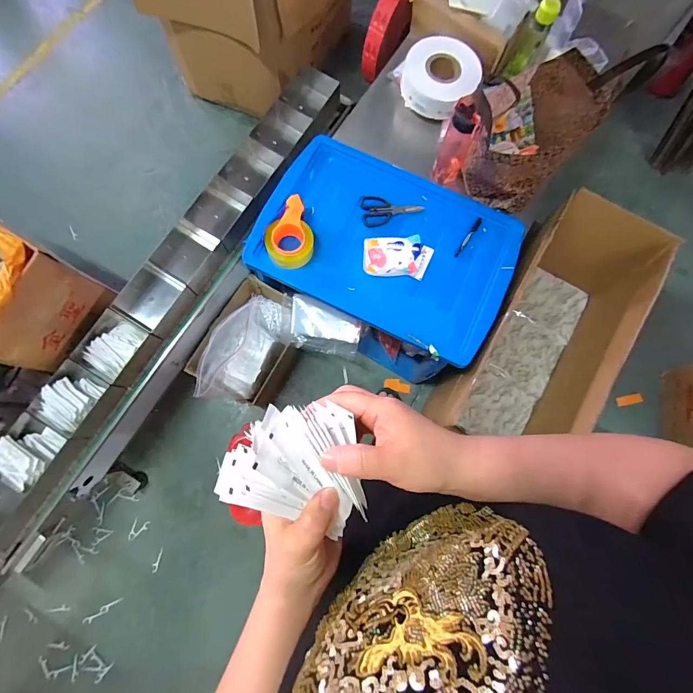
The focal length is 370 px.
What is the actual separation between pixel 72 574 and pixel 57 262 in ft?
3.346

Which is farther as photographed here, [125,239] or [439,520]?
[125,239]

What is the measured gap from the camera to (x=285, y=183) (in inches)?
39.14

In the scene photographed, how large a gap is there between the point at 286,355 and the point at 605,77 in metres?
1.125

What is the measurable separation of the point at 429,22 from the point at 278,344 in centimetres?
110.8

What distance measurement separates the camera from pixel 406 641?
21.9cm

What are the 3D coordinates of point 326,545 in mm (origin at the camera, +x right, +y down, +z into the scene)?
(-17, 166, 305)

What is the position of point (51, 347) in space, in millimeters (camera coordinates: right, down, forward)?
(-721, 3, 898)

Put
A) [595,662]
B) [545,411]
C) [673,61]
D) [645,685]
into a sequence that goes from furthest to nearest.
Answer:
[673,61], [545,411], [595,662], [645,685]

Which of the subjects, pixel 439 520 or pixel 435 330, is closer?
pixel 439 520

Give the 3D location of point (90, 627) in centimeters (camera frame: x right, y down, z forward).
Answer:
(-81.4, 89.1, 116.6)

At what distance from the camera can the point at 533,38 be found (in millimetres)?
1063

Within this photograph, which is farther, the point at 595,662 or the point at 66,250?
the point at 66,250

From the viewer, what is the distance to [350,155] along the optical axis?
3.415 feet

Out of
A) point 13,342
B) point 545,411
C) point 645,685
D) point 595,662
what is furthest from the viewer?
point 545,411

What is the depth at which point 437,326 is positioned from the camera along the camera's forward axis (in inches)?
36.64

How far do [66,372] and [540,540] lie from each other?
3.562 feet

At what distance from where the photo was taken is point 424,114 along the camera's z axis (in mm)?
1092

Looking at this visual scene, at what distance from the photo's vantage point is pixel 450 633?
8.32 inches

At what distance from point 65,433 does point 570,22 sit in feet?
6.208

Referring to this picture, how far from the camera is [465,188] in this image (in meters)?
1.053

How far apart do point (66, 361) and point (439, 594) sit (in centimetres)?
105.9

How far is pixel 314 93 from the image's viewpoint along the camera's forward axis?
1.278m
